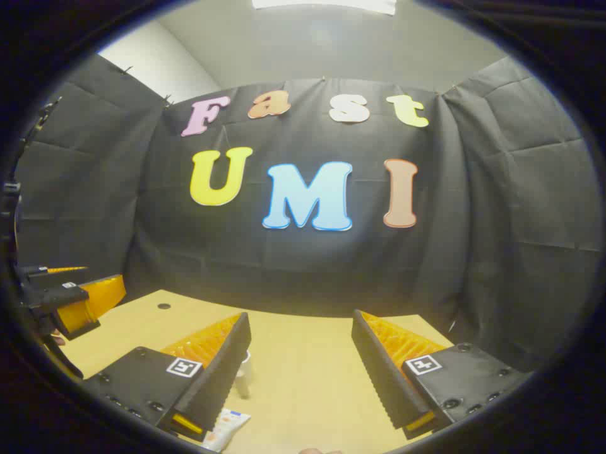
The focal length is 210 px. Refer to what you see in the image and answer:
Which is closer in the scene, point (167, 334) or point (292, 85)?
point (167, 334)

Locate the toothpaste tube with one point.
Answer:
[226,429]

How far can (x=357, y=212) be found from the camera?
75.2cm

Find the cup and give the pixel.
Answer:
(242,376)

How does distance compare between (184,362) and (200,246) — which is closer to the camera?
(184,362)

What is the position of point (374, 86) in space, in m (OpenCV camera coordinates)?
(0.401, -0.909, 0.829)

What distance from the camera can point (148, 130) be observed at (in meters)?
0.868

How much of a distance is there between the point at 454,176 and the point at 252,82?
4.678 ft

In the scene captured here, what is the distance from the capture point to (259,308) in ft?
2.565

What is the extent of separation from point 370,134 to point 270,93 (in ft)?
2.111

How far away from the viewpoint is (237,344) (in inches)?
4.16

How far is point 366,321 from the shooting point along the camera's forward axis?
0.122 m

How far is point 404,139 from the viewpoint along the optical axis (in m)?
0.764

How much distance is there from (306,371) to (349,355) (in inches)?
5.16

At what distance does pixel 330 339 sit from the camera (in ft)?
1.644

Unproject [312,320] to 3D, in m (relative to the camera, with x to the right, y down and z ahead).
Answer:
(0.032, 0.368, 0.638)

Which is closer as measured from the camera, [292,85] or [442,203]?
[442,203]

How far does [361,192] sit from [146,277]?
1218mm

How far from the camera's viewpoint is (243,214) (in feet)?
2.703
